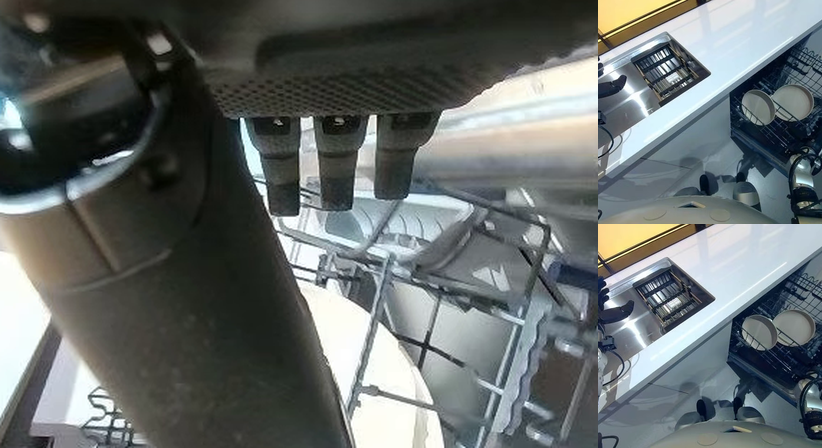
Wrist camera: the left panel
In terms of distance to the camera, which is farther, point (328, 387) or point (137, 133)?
point (328, 387)

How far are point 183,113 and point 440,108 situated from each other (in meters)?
0.05

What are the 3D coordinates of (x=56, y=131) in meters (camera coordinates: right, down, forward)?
(-0.027, -0.010, 0.050)

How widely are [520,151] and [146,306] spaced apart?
212 millimetres

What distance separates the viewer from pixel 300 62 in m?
0.06

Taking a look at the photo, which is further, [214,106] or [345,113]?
[345,113]

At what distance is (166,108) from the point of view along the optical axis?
5.1 centimetres

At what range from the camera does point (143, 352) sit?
59 mm

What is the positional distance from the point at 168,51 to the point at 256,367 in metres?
0.04

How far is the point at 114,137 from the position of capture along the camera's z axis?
1.98 inches

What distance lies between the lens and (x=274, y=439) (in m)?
0.08

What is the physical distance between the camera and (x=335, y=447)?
8.6 cm

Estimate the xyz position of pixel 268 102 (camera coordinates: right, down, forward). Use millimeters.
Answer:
(-5, -20, 76)

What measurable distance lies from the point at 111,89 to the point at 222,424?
0.172 ft

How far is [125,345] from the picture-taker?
59mm

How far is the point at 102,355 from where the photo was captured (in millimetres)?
61

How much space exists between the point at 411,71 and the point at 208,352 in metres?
0.05

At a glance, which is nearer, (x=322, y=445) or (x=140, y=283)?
(x=140, y=283)

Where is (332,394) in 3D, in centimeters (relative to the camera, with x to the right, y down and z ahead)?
(0.7, 3.4, 8.4)

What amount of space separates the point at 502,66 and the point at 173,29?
0.142 ft

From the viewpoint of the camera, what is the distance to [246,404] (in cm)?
6.9
